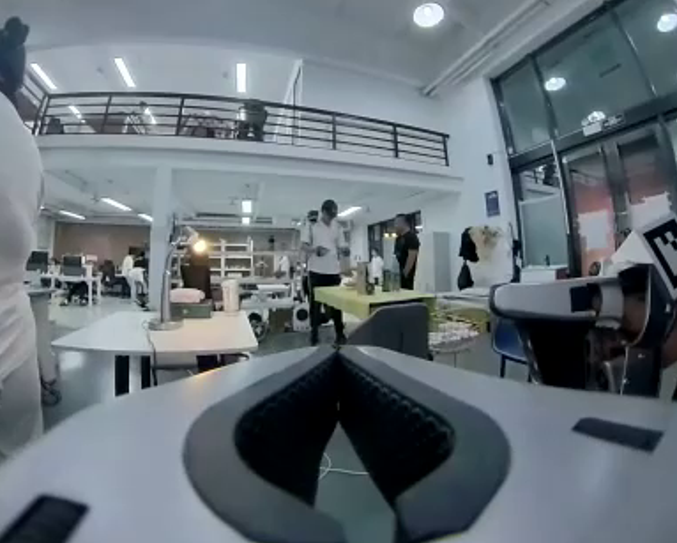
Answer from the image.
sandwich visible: false
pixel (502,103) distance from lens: 395 centimeters
